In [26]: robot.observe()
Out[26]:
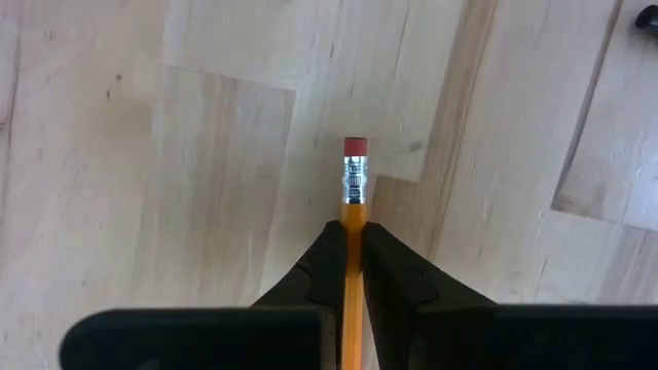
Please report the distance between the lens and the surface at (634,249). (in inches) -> In camera coordinates, the surface at (634,249) has a depth of 4.3 inches.
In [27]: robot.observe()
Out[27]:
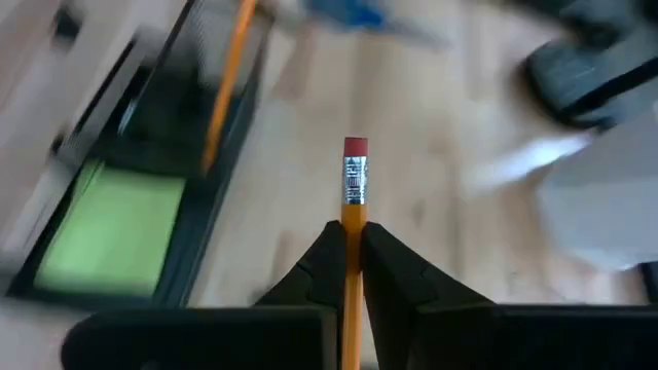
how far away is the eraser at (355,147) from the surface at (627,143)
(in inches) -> The surface at (627,143) and the eraser at (355,147) are 12.1 inches apart.
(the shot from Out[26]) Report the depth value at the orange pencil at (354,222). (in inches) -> The orange pencil at (354,222) appears at a camera distance of 4.1 inches.
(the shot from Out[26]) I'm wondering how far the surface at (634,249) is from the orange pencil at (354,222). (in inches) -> In the real scene, the orange pencil at (354,222) and the surface at (634,249) are separated by 3.7 inches, point to point.
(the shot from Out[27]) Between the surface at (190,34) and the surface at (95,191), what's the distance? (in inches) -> The straight-line distance between the surface at (190,34) and the surface at (95,191) is 5.1 inches.
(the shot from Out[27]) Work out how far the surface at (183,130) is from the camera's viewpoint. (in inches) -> Seen from the camera, the surface at (183,130) lies at a depth of 10.5 inches.
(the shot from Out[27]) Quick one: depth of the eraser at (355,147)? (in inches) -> From the lens, the eraser at (355,147) is about 4.0 inches away.
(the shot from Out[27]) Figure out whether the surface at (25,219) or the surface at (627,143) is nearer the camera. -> Weighing the surface at (627,143) against the surface at (25,219) for camera distance, the nearer is the surface at (25,219).
